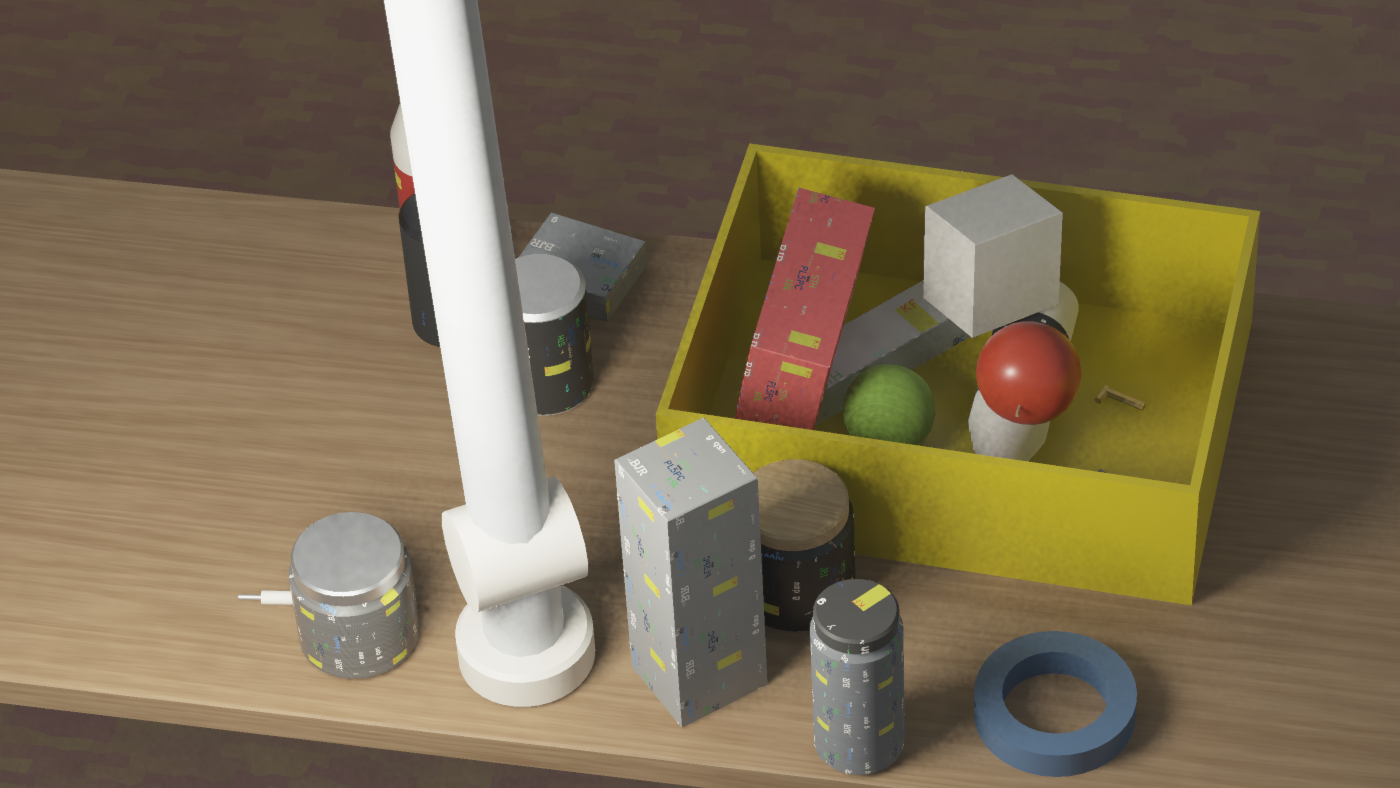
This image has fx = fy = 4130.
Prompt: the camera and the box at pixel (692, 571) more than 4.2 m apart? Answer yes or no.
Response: No.

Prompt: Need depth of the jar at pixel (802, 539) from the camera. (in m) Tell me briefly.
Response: Around 3.0 m.

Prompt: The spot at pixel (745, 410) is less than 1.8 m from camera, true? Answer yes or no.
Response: No.

